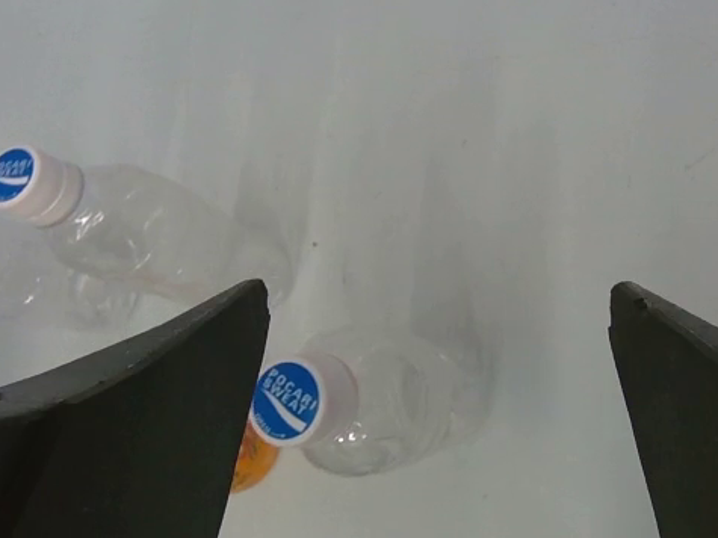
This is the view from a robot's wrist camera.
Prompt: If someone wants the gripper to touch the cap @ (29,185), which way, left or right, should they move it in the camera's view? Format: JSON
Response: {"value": "left"}

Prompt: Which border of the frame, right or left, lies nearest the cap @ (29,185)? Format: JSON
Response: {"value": "left"}

